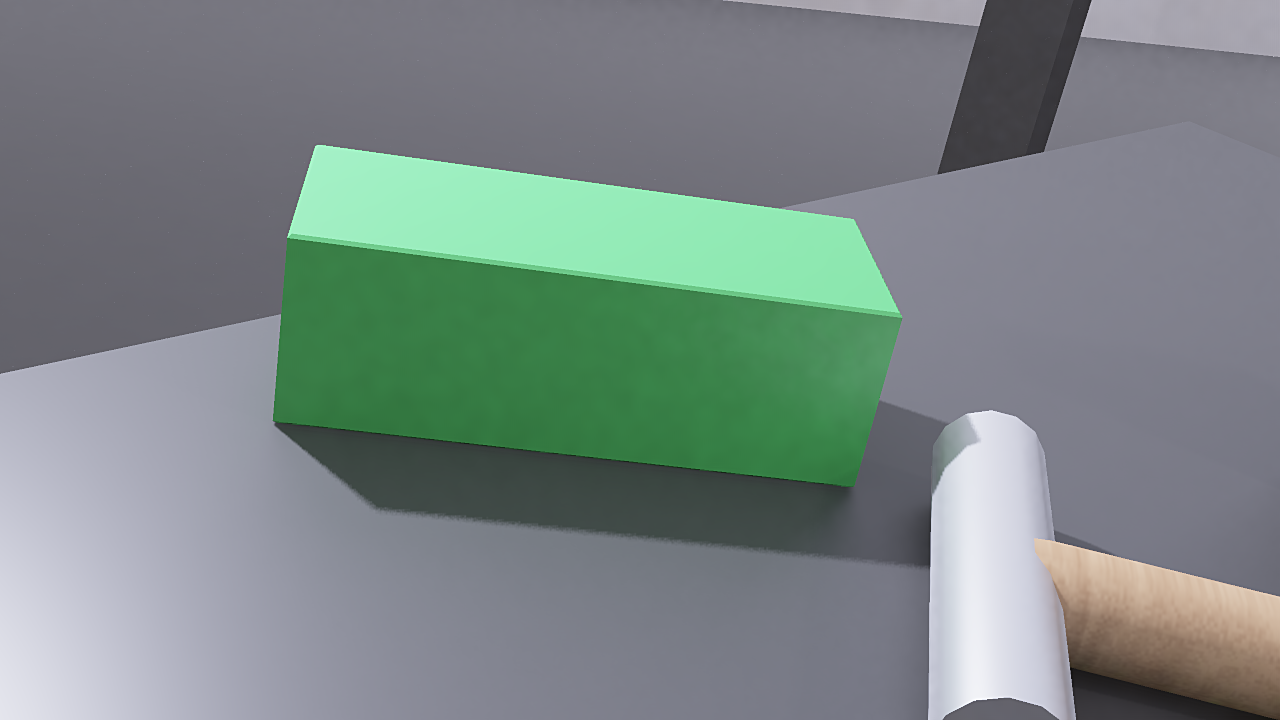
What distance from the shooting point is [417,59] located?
291.8cm

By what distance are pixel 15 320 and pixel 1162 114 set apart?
8.524 ft

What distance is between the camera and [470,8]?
129.00 inches

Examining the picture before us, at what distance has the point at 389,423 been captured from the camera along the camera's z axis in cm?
36.2

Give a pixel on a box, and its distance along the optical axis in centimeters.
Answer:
(580, 320), 35.3 centimeters

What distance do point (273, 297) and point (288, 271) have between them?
1685 mm

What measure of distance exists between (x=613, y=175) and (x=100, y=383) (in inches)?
87.82

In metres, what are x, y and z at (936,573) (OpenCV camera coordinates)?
(0.062, 0.045, 0.325)

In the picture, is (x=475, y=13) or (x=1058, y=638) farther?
(x=475, y=13)

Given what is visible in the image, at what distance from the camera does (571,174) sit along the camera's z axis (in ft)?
8.333

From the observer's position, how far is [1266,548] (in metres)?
0.391

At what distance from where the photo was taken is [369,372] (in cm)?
35.5

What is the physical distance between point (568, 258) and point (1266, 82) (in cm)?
400.6

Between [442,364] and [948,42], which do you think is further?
[948,42]

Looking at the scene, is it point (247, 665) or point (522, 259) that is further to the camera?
point (522, 259)

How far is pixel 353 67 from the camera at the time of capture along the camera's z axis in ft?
9.231

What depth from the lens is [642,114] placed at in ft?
9.413

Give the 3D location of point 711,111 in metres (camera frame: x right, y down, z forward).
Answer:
(0.135, -0.471, 2.956)
